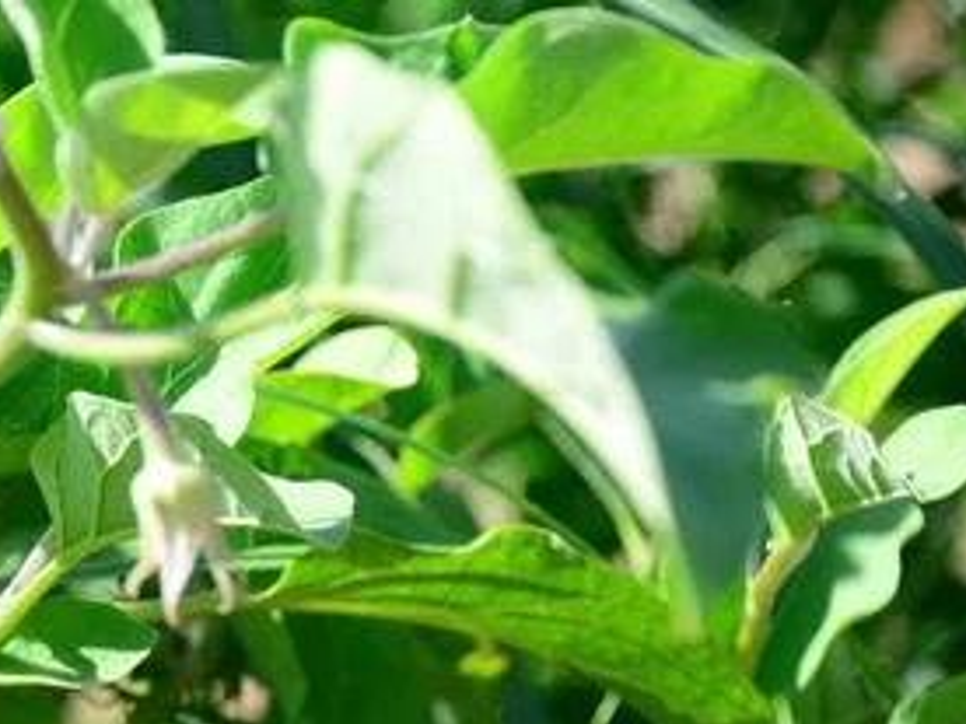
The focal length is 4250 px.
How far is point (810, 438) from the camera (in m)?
0.929
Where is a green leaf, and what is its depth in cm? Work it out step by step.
Position in the image: (453, 257)
Opposite edges: (292, 82), (691, 557)
Size in the image = sqrt((691 - 292)^2 + (557 - 82)^2) = 620 px
True size ≈ 9.3 cm
Distance from the camera = focal length * true size / size in the image = 4250 * 9.3 / 620 = 63.8 cm
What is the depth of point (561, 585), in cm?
95.3
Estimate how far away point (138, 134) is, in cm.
72.7
